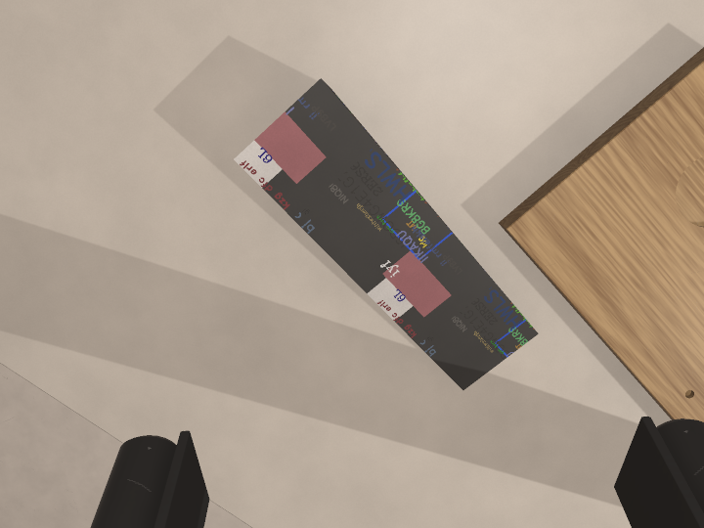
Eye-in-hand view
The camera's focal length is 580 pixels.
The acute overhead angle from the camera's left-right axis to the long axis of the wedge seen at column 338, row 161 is 49 deg.
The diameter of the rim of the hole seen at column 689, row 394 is 5 millimetres.
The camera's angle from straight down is 13 deg.
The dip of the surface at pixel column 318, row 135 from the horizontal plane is 15 deg.
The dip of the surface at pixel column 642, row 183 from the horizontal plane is 0 deg.
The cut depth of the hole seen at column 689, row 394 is 3 millimetres.
